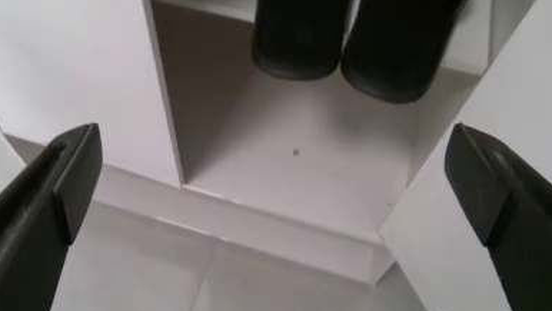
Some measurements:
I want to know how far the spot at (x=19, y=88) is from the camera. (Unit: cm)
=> It's about 47.7 centimeters away.
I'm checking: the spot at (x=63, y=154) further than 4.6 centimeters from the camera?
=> yes
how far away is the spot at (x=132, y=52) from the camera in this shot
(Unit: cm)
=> That's 37.8 centimeters.
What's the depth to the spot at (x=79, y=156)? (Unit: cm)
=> Roughly 10.9 centimeters from the viewpoint.
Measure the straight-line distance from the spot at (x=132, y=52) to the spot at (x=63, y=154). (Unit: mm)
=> That's roughly 293 millimeters.
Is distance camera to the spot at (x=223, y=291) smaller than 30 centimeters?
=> no
